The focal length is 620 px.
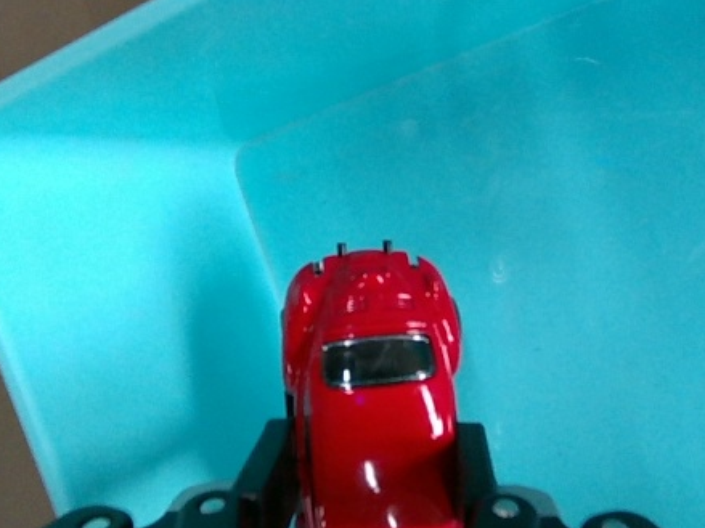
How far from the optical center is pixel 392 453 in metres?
0.144

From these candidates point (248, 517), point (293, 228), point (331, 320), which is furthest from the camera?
point (293, 228)

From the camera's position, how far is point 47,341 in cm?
15.6

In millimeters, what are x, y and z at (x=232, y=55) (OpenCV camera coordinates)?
(-29, -50, 150)

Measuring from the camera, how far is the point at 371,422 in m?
0.144

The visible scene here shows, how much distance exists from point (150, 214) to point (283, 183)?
5.1 cm

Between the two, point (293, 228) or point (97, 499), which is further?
point (293, 228)

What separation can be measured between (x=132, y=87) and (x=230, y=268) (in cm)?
8.1

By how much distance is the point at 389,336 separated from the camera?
0.147 meters

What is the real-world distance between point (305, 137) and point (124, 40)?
9.6cm

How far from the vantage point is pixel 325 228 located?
0.735 feet

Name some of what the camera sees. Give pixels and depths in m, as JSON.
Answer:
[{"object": "toy", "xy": [373, 446], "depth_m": 0.144}, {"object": "turquoise box floor", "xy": [625, 247], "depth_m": 0.184}]

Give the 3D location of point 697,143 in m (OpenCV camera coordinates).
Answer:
(0.100, -0.035, 0.169)

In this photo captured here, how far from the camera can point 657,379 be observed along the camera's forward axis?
7.40 inches

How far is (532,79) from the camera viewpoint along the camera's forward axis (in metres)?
0.185

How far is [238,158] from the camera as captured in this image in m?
0.233

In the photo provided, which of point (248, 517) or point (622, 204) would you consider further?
point (622, 204)

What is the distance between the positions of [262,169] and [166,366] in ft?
0.263
